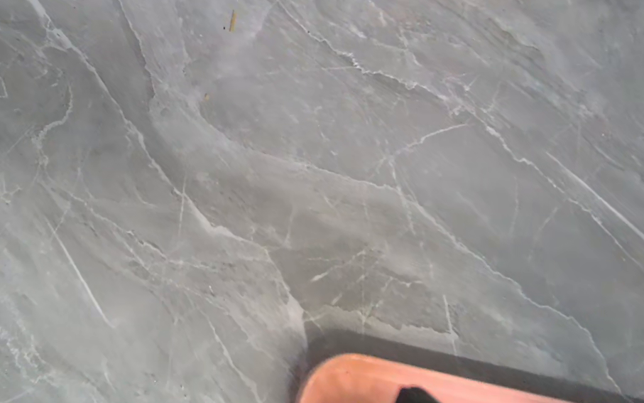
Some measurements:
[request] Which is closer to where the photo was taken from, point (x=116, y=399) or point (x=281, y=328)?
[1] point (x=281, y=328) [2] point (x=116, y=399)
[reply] [2]
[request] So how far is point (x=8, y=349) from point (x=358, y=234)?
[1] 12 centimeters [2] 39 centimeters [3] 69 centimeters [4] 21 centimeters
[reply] [4]
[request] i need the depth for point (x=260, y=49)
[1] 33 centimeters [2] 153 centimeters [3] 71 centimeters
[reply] [1]
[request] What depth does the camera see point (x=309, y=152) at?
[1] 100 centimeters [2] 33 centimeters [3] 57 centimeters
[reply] [2]
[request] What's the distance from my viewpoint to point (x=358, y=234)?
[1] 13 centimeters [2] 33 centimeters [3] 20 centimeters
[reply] [2]
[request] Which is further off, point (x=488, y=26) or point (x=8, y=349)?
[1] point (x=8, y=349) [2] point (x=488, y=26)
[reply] [2]
